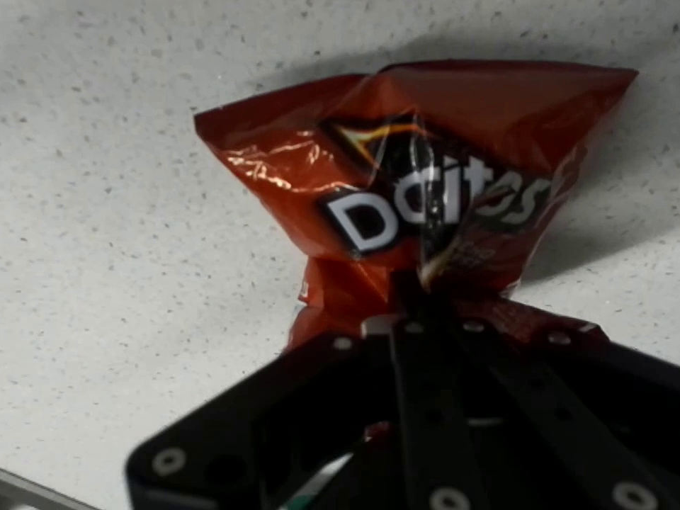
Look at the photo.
(1) Which is more close to camera, the surface at (29,36) or the surface at (457,200)?
Solution: the surface at (457,200)
(2) Which has the lower depth value, the surface at (574,264) or the surface at (301,53)?
Solution: the surface at (301,53)
(3) Compute the depth of the surface at (3,239) in camera coordinates. Report lengths in inches.
Solution: 8.6 in
(4) From where this photo was taken, how far away is the surface at (5,187), in inches?
Solution: 7.9 in
(5) how far apart the surface at (457,200) and the surface at (574,264)
Report lengths in inches.
Solution: 5.0 in
(6) Looking at this photo, what's the depth of the surface at (213,60), in inches?
Solution: 6.6 in
